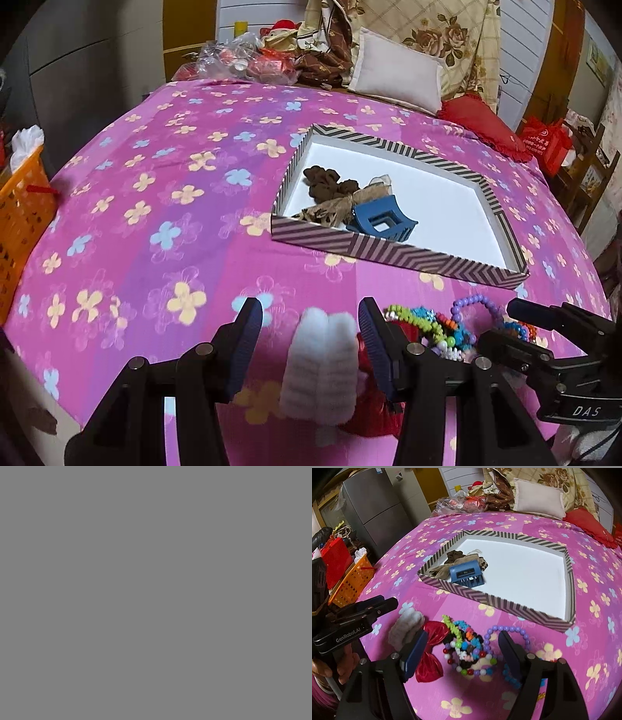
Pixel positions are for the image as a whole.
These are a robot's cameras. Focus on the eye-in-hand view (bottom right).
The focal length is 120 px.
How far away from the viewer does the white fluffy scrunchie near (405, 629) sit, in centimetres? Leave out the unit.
18.2
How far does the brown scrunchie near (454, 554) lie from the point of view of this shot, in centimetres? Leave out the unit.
29.2
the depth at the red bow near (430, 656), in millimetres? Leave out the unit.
171
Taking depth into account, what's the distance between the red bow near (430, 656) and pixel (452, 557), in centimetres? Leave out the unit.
23.6
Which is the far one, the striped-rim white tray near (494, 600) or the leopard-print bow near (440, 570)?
leopard-print bow
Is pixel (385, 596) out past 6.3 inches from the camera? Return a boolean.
True
